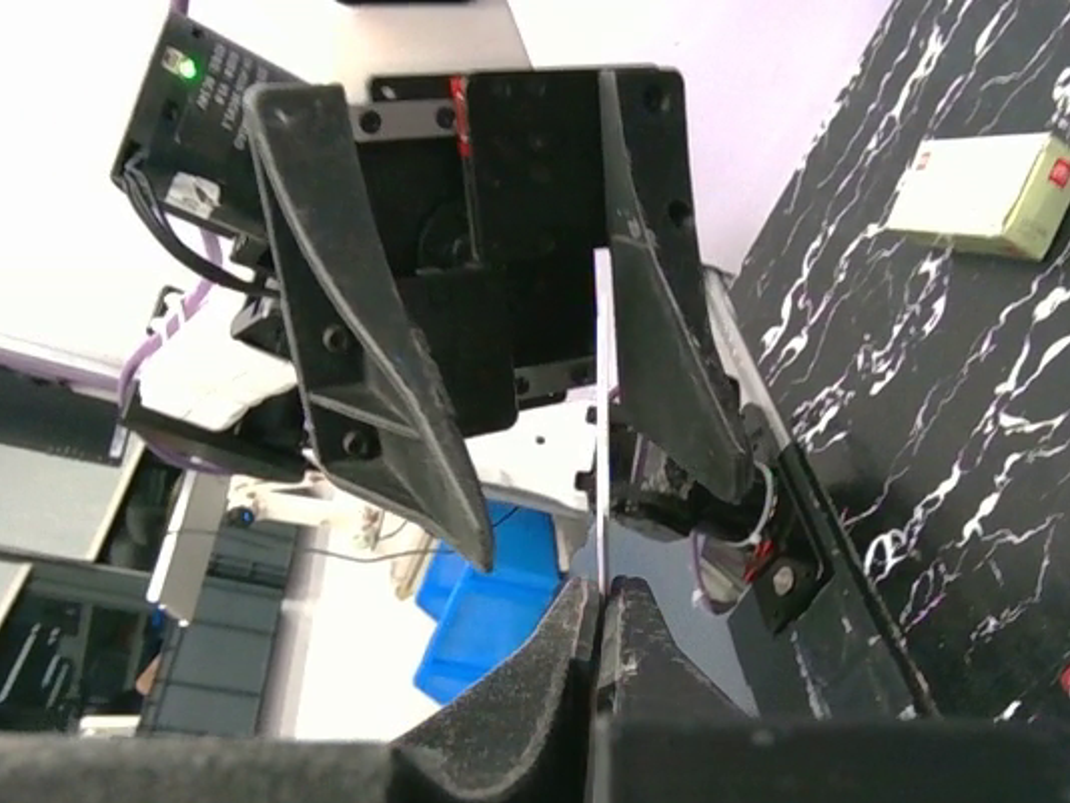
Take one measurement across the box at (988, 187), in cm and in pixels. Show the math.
Real size ≈ 6.2 cm
Edge pixels: (968, 250), (1005, 136)
Apparent size = sqrt((1005 - 968)^2 + (250 - 136)^2) = 120 px
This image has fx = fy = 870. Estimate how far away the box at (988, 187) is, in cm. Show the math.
Depth = focal length * real size / apparent size = 870 * 6.2 / 120 = 45.0 cm
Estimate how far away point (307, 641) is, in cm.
264.6
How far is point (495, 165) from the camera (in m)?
0.235
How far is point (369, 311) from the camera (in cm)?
19.9
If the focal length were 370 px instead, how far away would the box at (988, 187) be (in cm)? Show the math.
Depth = focal length * real size / apparent size = 370 * 6.2 / 120 = 19.1 cm
